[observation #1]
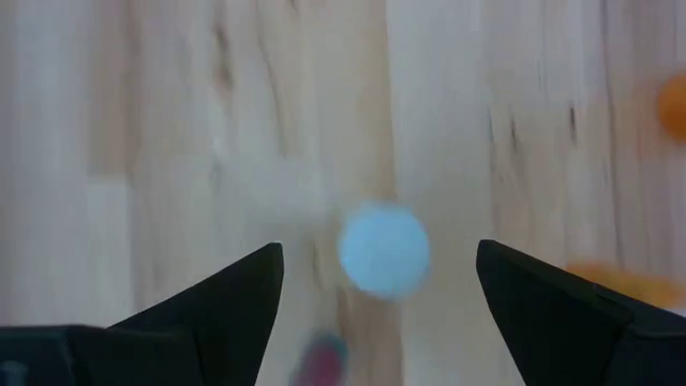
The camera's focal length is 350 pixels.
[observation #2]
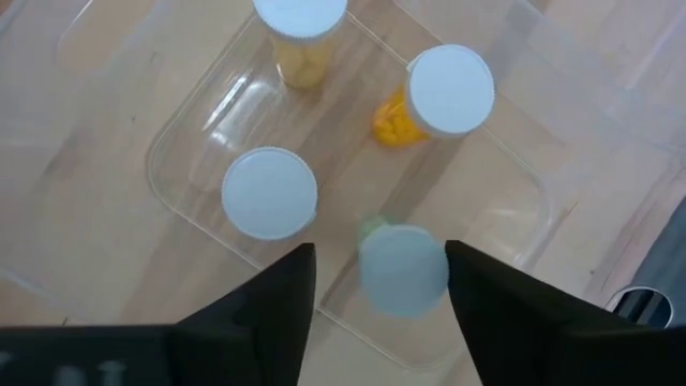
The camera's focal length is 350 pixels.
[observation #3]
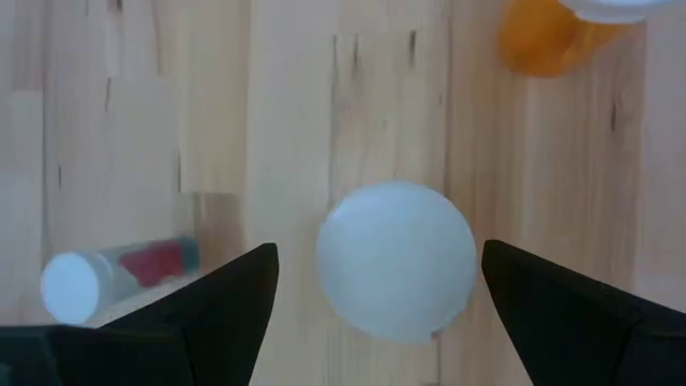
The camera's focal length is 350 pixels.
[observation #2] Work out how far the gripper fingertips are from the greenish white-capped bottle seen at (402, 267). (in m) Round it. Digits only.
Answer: 0.01
